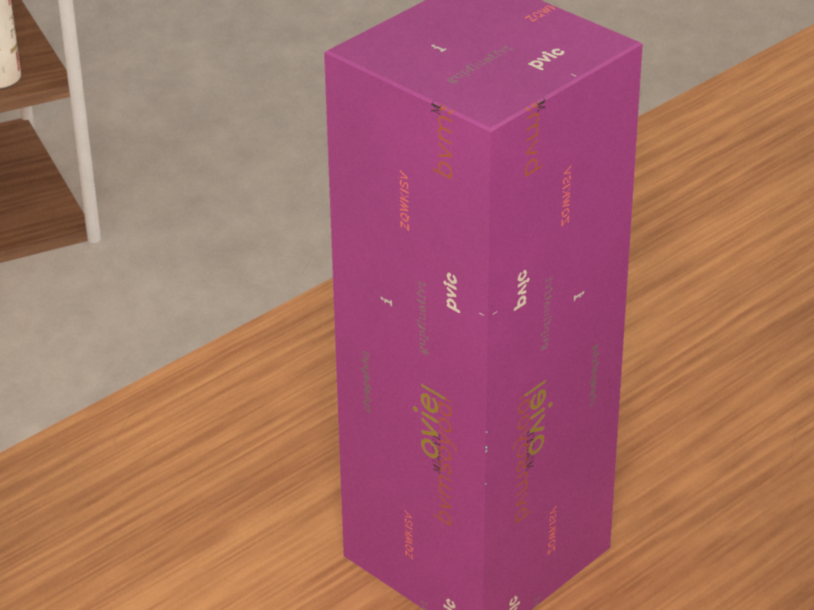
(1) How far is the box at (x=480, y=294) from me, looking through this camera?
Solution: 24.5 inches
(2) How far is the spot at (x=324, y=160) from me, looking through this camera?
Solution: 103.2 inches
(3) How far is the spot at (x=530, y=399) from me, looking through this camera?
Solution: 26.1 inches
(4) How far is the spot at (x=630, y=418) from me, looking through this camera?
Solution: 31.7 inches
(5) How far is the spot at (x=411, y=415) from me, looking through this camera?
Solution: 26.6 inches
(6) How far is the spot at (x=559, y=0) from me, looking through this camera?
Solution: 116.2 inches
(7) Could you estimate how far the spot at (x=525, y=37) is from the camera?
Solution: 24.7 inches
